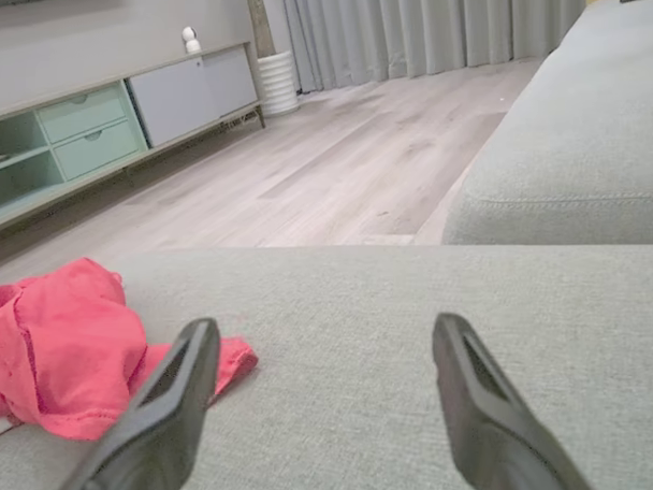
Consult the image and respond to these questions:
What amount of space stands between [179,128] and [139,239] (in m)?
0.985

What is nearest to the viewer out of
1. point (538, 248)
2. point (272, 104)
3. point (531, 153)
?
point (538, 248)

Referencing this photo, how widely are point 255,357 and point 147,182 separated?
250.6 centimetres

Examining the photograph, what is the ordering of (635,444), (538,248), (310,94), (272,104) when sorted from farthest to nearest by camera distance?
(310,94) → (272,104) → (538,248) → (635,444)

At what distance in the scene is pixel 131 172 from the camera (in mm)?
2694

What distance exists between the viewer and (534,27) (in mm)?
3419

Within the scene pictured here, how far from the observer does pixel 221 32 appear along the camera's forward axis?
3.452m

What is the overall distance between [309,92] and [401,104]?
141.8 centimetres

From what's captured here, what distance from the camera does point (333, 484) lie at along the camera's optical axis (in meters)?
0.219

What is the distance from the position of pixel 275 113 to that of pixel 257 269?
3.193 m

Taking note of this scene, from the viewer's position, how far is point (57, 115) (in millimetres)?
2118

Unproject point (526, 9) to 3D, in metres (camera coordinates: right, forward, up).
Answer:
(1.234, 3.396, 1.449)

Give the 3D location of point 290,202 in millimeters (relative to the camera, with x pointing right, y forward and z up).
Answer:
(-125, 1849, 144)

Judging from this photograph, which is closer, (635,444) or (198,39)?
(635,444)

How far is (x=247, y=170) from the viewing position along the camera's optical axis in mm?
2401

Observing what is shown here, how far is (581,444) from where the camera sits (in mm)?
208

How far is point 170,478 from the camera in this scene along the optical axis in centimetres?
7.7

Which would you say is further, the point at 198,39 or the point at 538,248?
the point at 198,39

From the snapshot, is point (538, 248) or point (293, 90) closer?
point (538, 248)

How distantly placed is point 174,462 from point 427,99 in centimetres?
307.4

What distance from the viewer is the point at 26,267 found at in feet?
6.052

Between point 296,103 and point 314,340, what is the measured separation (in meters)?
3.469

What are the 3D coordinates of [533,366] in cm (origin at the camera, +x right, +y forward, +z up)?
(10.2, 25.7, -6.0)
